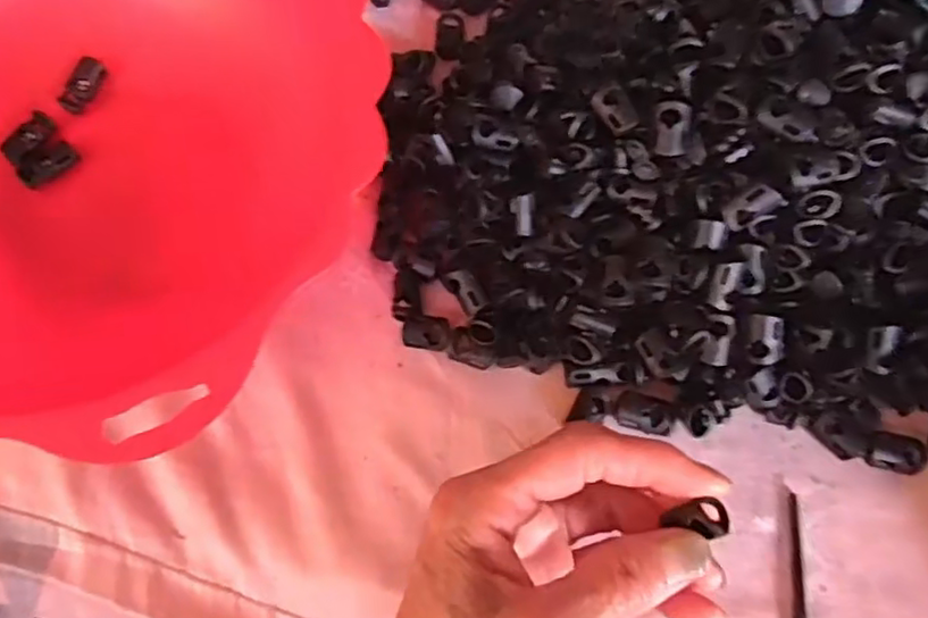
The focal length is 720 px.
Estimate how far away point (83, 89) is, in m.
0.34
